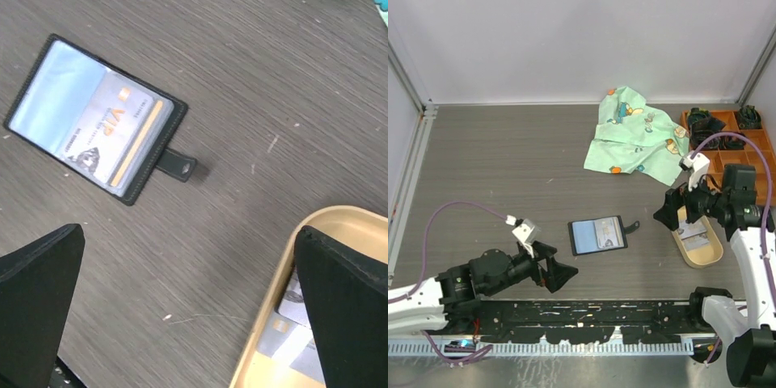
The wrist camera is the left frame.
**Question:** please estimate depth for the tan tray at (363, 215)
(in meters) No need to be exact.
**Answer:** The depth is 0.27 metres.

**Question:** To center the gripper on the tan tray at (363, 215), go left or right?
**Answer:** Pretty sure it's right.

